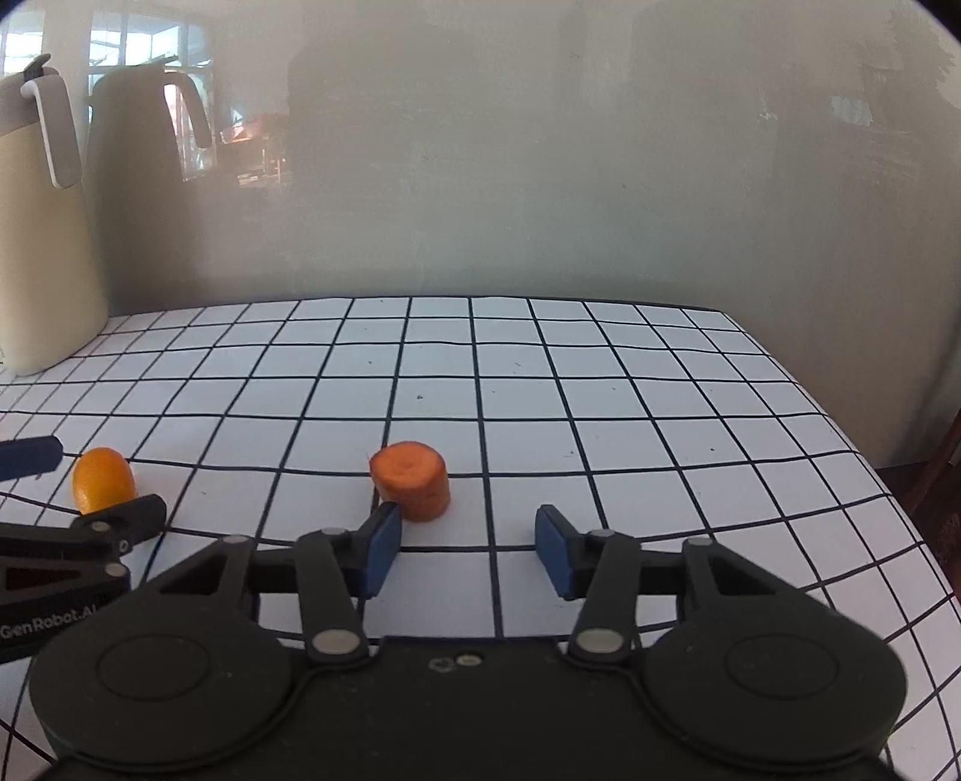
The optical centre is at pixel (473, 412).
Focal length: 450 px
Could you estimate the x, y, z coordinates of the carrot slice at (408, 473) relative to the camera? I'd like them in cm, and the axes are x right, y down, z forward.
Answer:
(-1.9, 2.0, 13.8)
